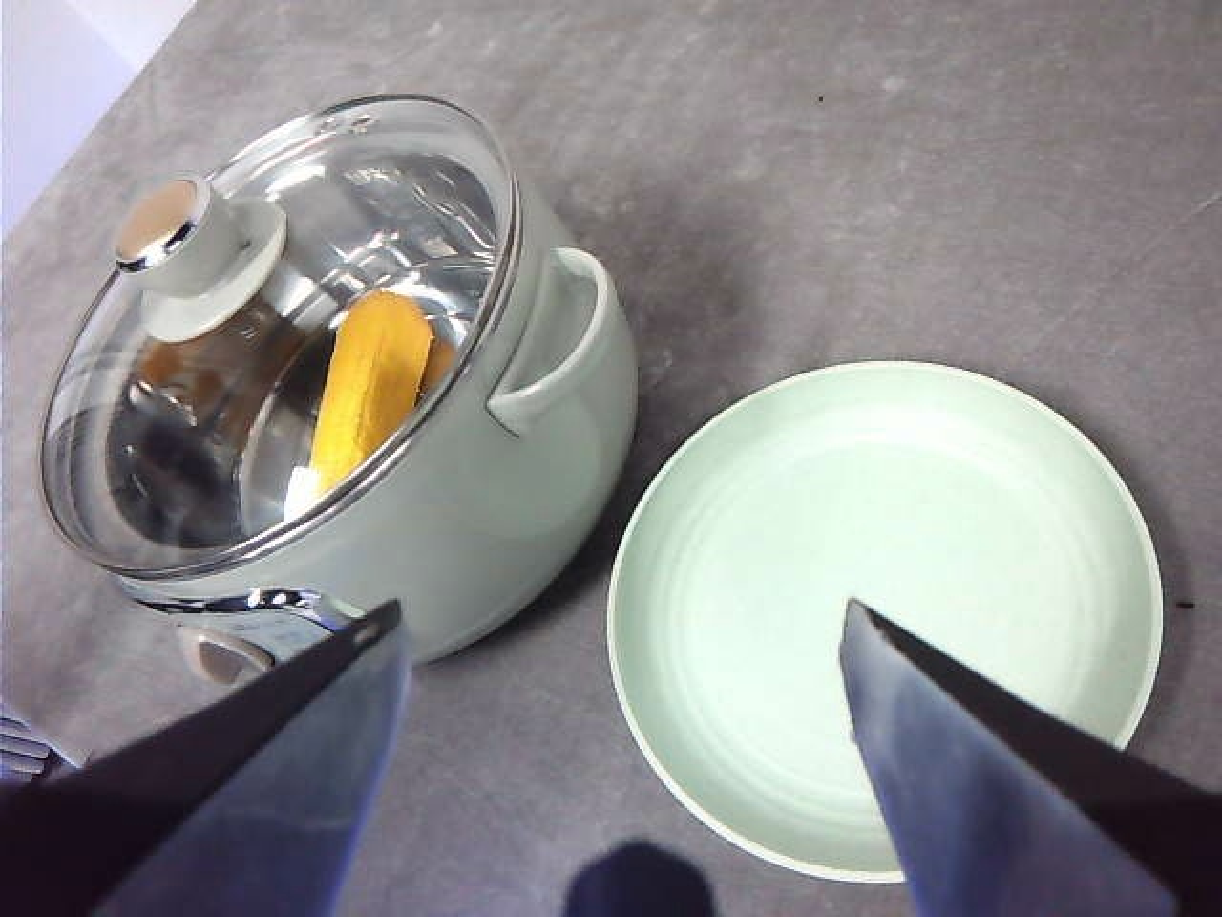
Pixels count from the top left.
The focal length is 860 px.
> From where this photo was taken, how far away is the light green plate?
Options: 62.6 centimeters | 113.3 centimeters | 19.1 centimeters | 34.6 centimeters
34.6 centimeters
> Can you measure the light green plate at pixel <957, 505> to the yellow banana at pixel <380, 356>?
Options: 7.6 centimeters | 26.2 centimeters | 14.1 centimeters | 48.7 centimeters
26.2 centimeters
